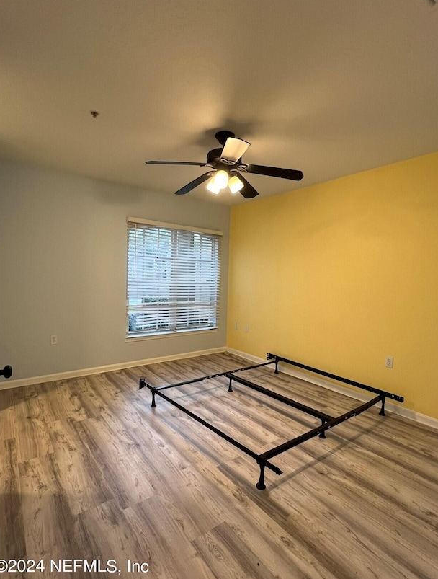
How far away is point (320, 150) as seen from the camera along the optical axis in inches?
103

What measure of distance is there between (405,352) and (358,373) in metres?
0.58

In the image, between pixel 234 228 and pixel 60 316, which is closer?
pixel 60 316

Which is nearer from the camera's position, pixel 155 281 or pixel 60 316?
pixel 60 316

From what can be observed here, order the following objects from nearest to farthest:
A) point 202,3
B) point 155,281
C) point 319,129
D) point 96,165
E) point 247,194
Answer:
point 202,3
point 319,129
point 247,194
point 96,165
point 155,281

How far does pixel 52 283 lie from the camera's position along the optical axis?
11.2 ft

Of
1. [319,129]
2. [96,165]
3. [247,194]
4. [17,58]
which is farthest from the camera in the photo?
[96,165]

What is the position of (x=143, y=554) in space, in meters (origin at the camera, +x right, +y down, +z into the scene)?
(-0.36, 1.26, 1.36)

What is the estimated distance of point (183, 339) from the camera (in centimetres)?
450

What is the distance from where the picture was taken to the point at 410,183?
108 inches

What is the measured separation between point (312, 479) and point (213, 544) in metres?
0.79

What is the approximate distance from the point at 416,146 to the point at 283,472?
2862mm

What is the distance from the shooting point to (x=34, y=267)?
329 centimetres

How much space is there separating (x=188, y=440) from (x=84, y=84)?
2.61 metres

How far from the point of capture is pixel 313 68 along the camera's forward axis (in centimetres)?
158

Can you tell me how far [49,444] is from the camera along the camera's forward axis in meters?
2.19

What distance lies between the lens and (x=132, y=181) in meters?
3.66

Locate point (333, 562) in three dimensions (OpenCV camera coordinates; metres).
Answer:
(0.54, 1.28, 1.33)

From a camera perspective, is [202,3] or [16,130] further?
[16,130]

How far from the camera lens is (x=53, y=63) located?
1625 millimetres

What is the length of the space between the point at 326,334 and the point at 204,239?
93.6 inches

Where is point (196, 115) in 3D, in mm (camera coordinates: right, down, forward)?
(-166, -1287, 2091)

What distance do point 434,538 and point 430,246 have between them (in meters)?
2.23
